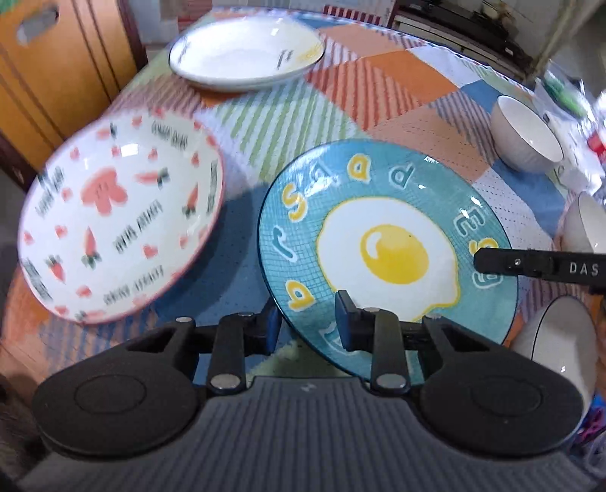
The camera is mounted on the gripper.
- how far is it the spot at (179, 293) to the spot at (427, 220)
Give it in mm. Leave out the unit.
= 198
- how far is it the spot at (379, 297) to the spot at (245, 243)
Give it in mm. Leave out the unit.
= 105
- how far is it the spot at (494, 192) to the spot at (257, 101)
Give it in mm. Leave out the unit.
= 285
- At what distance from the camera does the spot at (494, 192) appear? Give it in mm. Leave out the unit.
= 267
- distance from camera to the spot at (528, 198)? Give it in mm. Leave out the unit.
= 273
